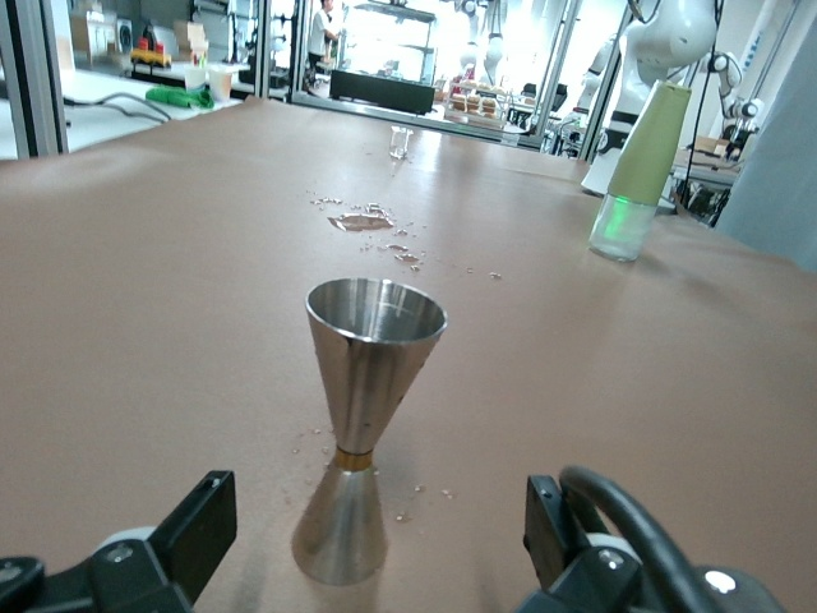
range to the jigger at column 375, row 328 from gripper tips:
6cm
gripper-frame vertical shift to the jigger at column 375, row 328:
5cm up
